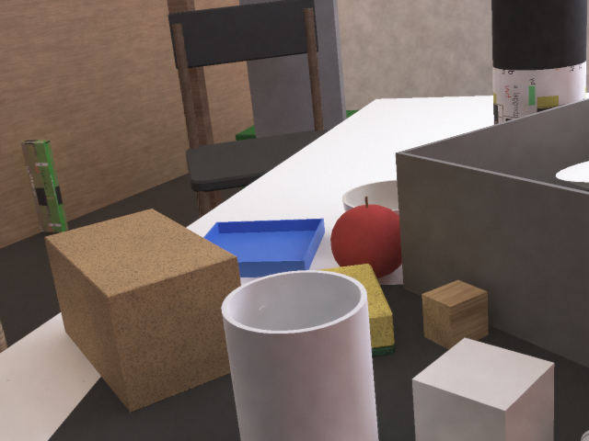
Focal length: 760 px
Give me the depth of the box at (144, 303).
19.4 in
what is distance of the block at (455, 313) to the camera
21.0 in
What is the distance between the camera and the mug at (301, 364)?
14.6 in
